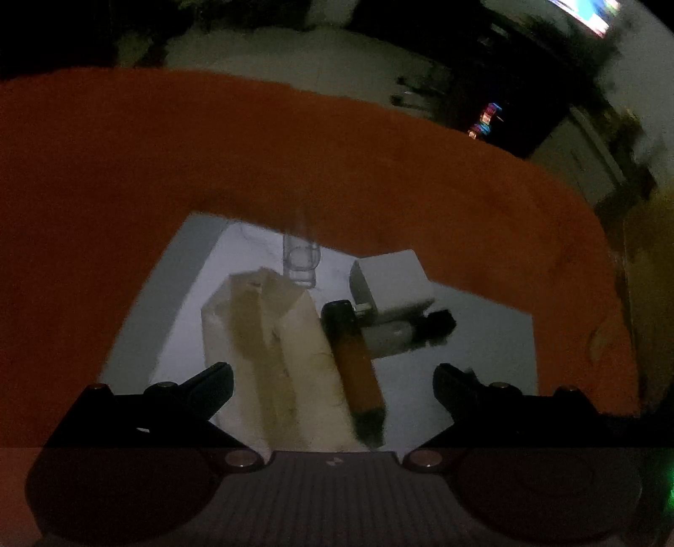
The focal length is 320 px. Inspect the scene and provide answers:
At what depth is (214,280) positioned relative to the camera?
0.875 ft

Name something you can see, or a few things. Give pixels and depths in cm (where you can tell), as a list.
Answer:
- orange cloth (210, 147): 34.2 cm
- orange lighter (358, 370): 23.2 cm
- lit screen (590, 13)
- white cube (391, 282): 26.7 cm
- black-and-white bottle (408, 332): 26.5 cm
- cream tissue pack (269, 349): 20.8 cm

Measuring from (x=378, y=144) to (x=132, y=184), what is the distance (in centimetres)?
33.7

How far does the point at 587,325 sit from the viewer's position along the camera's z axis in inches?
15.41

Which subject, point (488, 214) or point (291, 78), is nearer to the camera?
point (488, 214)

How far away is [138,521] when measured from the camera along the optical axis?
3.6cm

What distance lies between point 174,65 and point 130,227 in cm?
159.1

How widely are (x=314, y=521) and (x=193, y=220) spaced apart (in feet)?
1.00

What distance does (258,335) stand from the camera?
0.688ft

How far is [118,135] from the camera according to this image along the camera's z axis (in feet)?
1.04

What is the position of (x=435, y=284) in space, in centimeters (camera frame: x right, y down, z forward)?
(11.2, -0.7, 31.7)

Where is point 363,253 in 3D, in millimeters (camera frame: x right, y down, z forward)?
(36, -38, 324)

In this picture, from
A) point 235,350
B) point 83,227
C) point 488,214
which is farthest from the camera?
point 488,214

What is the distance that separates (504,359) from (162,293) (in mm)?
334

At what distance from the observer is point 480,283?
35.1 centimetres

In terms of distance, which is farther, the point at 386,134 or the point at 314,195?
the point at 386,134

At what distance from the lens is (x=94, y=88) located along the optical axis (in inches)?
13.74

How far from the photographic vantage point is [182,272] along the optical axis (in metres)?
0.26
